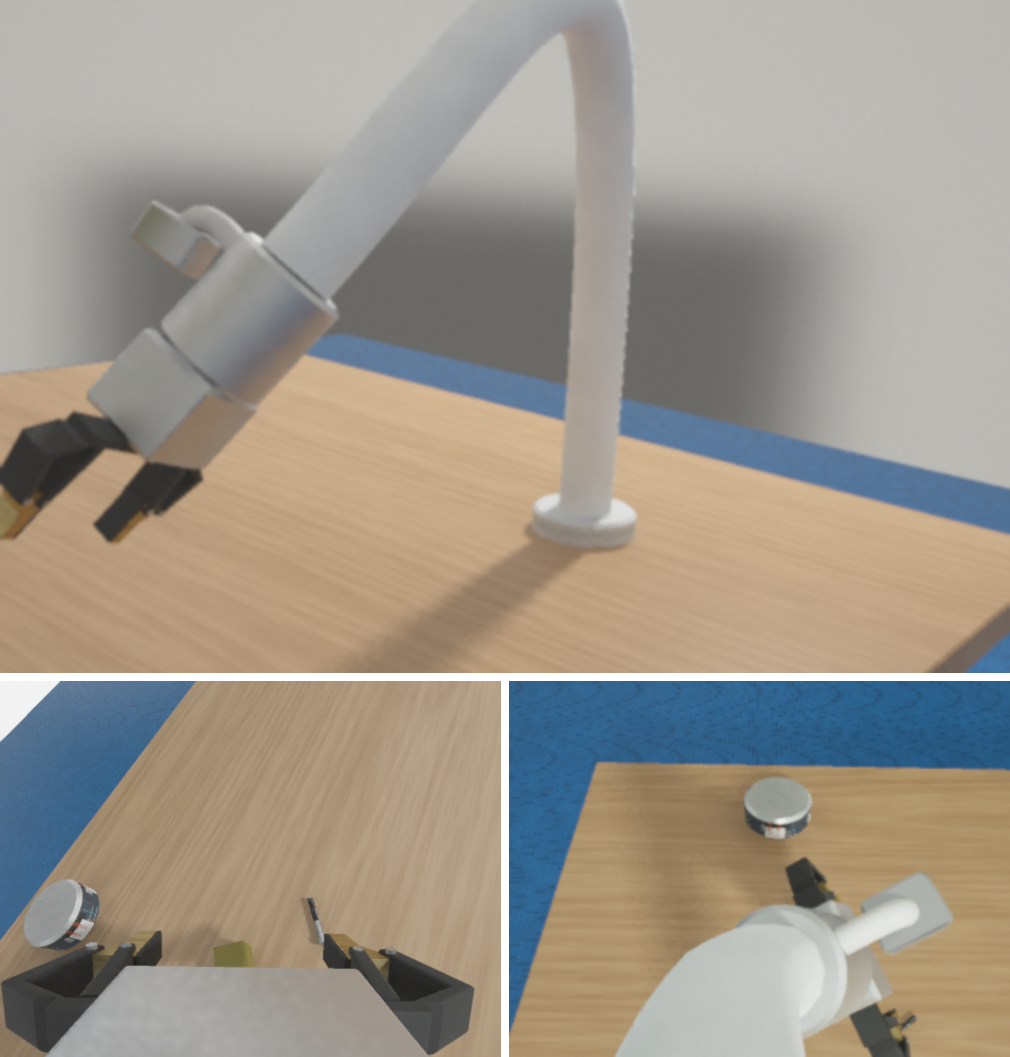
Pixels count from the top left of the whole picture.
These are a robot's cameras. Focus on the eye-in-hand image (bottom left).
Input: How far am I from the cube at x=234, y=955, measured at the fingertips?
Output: Distance is 9.2 centimetres.
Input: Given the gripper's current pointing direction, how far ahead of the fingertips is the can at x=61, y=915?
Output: 16.3 centimetres forward.
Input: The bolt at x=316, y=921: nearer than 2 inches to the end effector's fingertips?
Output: No.
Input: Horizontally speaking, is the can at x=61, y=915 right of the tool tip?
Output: No.
